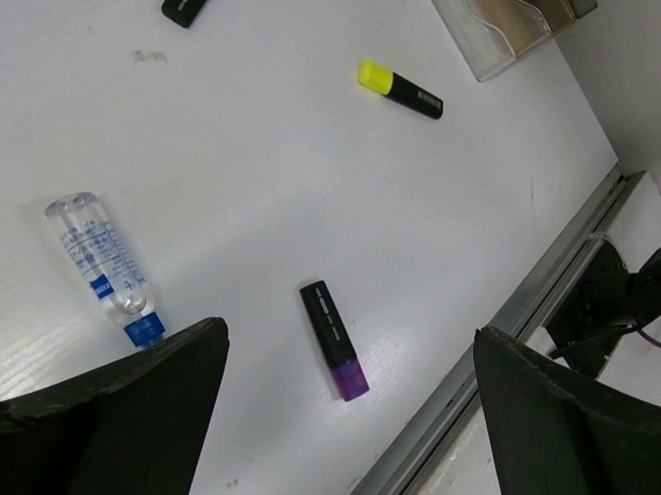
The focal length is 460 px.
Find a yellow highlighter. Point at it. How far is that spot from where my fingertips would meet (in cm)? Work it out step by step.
Where the fingertips would meet: pixel (348, 332), depth ≈ 14.9 cm
Yellow highlighter: pixel (375, 77), depth ≈ 45.7 cm
Forward = object depth − fingertip depth = 45.7 − 14.9 = 30.8 cm
Right of the fingertips ≈ 1.5 cm
Down from the fingertips ≈ -22.3 cm
Total distance = √(forward² + right² + down²) = √(30.8² + 1.5² + (-22.3)²) = 38.1 cm
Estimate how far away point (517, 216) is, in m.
0.563
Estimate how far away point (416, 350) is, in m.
0.449
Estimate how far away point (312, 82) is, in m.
0.433
